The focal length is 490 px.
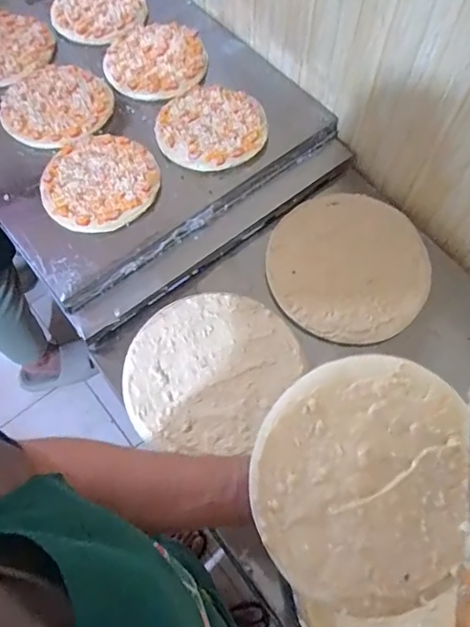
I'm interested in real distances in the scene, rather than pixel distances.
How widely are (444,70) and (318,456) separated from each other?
1.933 ft

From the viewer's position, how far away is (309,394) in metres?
0.40

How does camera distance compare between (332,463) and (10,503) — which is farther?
(332,463)

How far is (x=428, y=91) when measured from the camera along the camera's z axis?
73.3 cm

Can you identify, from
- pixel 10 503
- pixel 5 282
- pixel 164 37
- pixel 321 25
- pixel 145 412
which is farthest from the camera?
pixel 5 282

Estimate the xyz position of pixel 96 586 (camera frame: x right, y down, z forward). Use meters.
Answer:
(-0.062, 0.122, 0.221)

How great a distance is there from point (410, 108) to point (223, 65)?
0.45 metres

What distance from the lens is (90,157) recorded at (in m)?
0.86

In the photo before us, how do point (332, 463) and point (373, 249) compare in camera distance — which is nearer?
point (332, 463)

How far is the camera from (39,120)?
2.927ft

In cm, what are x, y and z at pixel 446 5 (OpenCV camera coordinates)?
(27.5, -39.9, 64.0)

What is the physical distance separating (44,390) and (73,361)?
127 millimetres

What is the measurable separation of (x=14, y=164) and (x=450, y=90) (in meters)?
0.73

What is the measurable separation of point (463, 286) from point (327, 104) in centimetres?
45.6

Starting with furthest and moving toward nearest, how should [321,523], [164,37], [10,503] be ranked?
[164,37] > [321,523] > [10,503]

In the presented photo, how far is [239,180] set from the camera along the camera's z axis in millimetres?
868

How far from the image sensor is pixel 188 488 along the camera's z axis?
415 mm

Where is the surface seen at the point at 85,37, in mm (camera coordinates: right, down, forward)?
(-312, -574, 1028)

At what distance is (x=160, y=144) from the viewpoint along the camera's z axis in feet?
2.86

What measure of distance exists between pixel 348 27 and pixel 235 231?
0.37m

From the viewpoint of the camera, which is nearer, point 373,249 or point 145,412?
point 145,412

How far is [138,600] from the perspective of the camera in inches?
9.11

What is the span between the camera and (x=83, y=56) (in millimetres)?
1027
